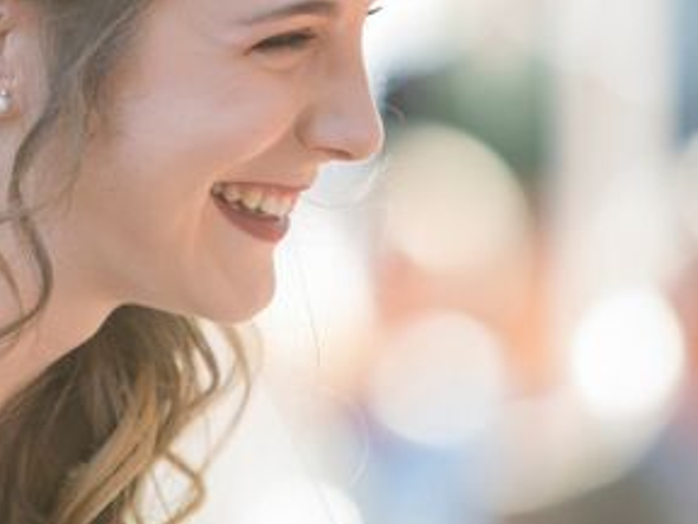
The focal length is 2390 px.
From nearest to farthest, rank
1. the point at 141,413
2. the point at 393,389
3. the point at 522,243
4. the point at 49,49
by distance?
the point at 49,49 → the point at 141,413 → the point at 393,389 → the point at 522,243

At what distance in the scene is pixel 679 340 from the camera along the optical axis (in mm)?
4376

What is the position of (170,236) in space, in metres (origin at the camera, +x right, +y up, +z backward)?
(-0.16, 0.02, -2.14)

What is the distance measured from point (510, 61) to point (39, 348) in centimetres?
498

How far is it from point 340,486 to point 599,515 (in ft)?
1.88

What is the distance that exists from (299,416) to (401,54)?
3.95 metres

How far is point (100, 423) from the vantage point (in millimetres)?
2496

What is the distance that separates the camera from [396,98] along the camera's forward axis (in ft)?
21.1

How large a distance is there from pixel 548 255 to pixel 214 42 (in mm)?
5070

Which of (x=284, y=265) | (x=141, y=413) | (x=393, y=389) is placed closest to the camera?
(x=141, y=413)

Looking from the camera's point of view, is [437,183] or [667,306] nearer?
[667,306]

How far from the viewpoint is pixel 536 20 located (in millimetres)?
7292

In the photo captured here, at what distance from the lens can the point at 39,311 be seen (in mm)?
2164

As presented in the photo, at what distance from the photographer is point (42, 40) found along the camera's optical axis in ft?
6.95

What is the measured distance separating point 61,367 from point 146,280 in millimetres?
348

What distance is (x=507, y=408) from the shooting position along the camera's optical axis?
17.7 feet

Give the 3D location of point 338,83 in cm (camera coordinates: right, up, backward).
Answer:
(-1, 16, -218)

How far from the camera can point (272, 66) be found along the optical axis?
2138 millimetres

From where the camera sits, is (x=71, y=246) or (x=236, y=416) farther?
(x=236, y=416)

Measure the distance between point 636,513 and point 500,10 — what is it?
3300 mm

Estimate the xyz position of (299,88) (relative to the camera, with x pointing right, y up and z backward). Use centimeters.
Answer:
(-4, 16, -216)

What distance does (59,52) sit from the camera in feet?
6.92

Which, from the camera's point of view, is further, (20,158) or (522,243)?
(522,243)
